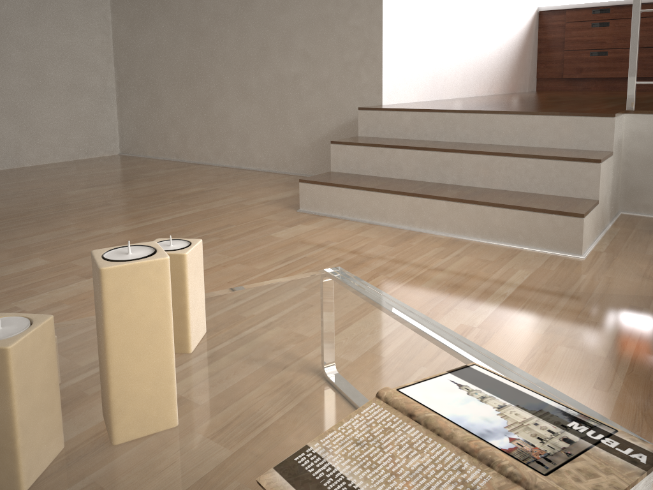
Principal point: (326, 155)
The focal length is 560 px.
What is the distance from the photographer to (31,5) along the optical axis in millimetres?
3959

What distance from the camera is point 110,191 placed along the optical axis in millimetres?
3070

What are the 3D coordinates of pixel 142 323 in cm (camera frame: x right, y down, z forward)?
(-18, 16, 55)

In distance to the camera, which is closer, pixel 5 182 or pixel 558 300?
pixel 558 300

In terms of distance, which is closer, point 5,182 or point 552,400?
point 552,400

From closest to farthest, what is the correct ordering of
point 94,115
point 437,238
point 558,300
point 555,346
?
point 555,346, point 558,300, point 437,238, point 94,115

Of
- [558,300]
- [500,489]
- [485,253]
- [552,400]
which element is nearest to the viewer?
[500,489]

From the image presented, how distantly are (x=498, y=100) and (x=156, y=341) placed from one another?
3.24 m

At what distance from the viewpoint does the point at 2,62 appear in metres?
3.83

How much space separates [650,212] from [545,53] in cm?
333

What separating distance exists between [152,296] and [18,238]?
6.36 ft

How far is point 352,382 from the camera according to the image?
0.66 metres

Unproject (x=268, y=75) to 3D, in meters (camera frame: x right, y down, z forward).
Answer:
(-0.37, -0.51, 3.57)

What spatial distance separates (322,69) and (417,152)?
1.08 meters

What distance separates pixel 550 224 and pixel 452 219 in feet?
1.17

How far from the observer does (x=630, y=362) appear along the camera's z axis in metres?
1.18

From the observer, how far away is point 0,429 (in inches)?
18.8

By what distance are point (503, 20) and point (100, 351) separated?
4.56 meters

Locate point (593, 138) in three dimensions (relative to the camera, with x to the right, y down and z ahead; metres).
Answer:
(1.08, -0.07, 2.26)

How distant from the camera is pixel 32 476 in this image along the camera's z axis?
497 mm

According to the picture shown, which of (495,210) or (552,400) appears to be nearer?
(552,400)

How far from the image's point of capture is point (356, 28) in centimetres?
314

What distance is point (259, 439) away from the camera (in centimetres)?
56
